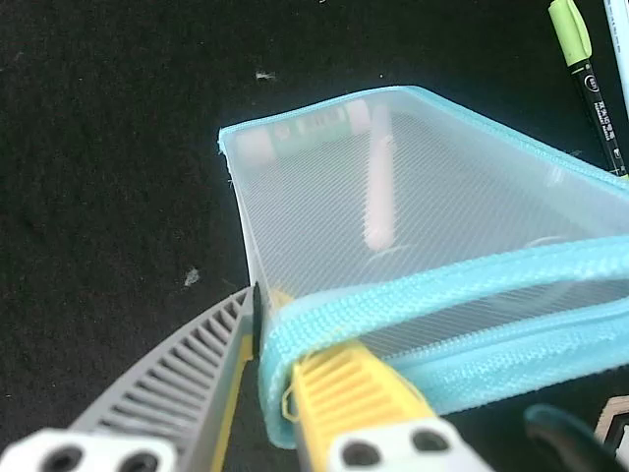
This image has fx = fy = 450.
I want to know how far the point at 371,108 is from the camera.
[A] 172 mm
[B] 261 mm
B

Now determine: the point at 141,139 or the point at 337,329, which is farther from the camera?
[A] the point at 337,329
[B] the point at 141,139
B

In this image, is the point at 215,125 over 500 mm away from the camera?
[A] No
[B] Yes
A

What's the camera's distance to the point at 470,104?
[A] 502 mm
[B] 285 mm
B

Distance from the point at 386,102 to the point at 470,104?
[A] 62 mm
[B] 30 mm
A

